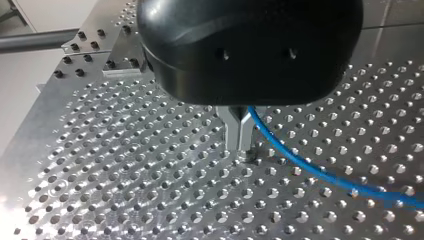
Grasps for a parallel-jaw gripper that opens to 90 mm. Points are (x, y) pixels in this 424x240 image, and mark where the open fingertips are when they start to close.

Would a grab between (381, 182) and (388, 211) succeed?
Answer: No

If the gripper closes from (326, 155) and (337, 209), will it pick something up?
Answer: Yes

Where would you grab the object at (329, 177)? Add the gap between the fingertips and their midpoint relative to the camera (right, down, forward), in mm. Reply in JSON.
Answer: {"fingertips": [[243, 148], [361, 135]], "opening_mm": 82, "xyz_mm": [61, 9, 217]}

